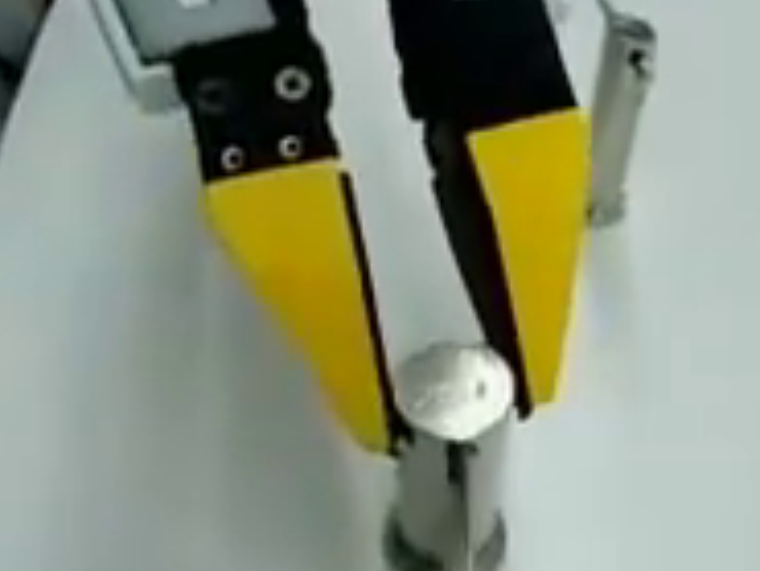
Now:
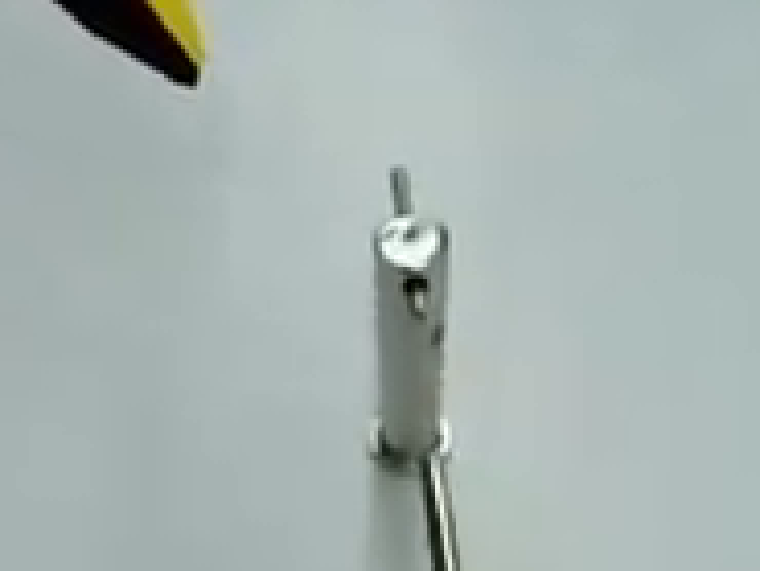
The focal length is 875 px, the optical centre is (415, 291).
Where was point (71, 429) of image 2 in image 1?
hidden
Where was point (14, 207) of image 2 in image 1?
hidden
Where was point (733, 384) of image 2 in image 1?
out of view
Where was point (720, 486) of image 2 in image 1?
out of view
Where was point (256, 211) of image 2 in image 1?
hidden
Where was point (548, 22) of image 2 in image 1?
out of view
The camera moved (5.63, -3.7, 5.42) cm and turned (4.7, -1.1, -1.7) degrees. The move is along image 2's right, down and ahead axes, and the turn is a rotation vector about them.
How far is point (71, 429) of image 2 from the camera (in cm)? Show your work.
In image 1: hidden, so can't triangulate
Depth: about 19.6 cm
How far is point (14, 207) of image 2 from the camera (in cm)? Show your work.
In image 1: hidden, so can't triangulate
Depth: about 25.3 cm
